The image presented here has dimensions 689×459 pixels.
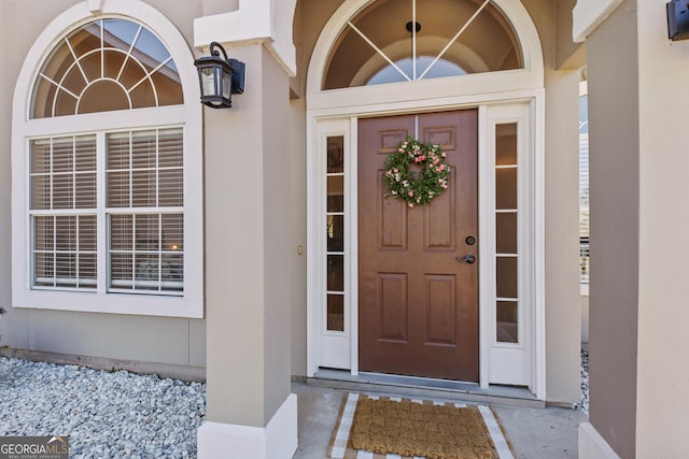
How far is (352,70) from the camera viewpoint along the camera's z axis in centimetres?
272

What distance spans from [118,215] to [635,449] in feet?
12.1

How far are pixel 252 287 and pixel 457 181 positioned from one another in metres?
1.77

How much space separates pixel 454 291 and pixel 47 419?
303cm

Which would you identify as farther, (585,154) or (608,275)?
(585,154)

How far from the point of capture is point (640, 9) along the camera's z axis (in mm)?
1248

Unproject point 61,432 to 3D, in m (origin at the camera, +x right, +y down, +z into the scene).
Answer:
(-1.81, 1.30, 2.06)

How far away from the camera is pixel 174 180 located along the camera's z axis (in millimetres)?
2750

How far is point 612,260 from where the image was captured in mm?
1432

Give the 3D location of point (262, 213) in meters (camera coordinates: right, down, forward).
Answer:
(-0.42, -0.08, 1.66)

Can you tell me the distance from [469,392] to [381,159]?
1.93 metres

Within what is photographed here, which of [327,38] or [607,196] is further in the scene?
[327,38]

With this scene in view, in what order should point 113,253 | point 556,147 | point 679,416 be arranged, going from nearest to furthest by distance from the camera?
1. point 679,416
2. point 556,147
3. point 113,253

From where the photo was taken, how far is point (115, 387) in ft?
8.50

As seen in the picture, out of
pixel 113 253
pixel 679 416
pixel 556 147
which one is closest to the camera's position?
pixel 679 416

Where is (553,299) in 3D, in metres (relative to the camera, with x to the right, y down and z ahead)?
(1.52, 0.51, 2.34)

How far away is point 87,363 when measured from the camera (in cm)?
292

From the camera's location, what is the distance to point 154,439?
6.62 ft

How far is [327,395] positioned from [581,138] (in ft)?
10.9

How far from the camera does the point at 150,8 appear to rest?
8.86ft

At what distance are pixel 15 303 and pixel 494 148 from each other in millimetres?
4524

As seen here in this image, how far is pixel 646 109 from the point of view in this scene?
1.25 m

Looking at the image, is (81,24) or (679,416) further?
(81,24)
